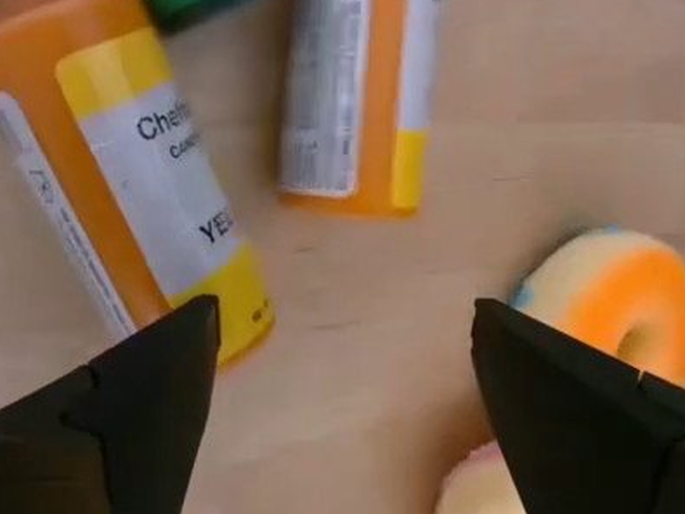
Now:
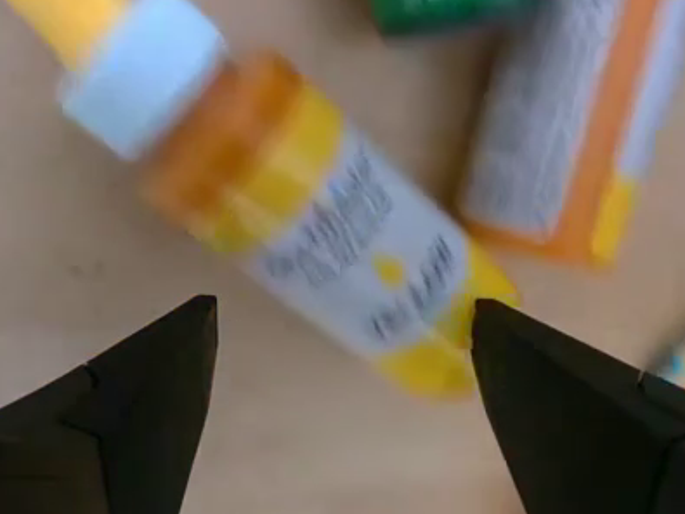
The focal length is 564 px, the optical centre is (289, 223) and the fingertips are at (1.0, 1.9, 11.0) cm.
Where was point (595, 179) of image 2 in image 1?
[381, 138]
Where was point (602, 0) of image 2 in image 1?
out of view
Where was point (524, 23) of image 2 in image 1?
[300, 7]
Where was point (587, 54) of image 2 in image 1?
[352, 28]
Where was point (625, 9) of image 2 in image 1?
out of view
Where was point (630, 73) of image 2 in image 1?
[395, 41]
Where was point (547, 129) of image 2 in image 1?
[333, 101]
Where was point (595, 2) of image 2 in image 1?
out of view
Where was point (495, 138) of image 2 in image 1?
[295, 115]
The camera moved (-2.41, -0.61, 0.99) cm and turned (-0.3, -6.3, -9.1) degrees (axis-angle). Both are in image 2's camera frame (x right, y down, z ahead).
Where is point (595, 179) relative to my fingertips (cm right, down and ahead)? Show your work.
In image 1: (381, 138)
Lens distortion: small
Corrected for the turn = (381, 138) rotated by (0.3, 6.3, 9.1) degrees = (459, 154)
Disparity in x = 459 - 595 = -136 px
Pixels from centre = 459 - 289 = 170 px
Depth = (focal length * move right - pixels from centre * move ahead) / disparity = (564 * (-2.41) - 170 * 0.99) / (-136) = (-1359.24 - 168.3) / (-136) = -1527.54 / (-136) = 11.2 cm
Right of the camera = (x - centre x) * depth / focal length = (595 - 289) * 11.2 / 564 = 6.1 cm
Down from the camera = (y - centre y) * depth / focal length = (179 - 223) * 11.2 / 564 = -0.9 cm
Offset = (right, down, depth) - fingertips = (6.1, -0.9, 11.2) - (1.0, 1.9, 11.0) = (5.1, -2.8, 0.2) cm
If I closed now, would that point be between the fingertips? no
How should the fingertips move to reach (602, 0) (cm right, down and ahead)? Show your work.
In image 1: out of view, so can't triangulate
Depth by eye ~ 10.5 cm
Right of the camera = (x - centre x) * depth / focal length = (602 - 289) * 10.5 / 564 = 5.8 cm
Down from the camera = (y - centre y) * depth / focal length = (0 - 223) * 10.5 / 564 = -4.2 cm
Offset = (right, down, depth) - fingertips = (5.8, -4.2, 10.5) - (1.0, 1.9, 11.0) = (4.8, -6.1, -0.5) cm
If I closed now, would that point be between the fingertips? no
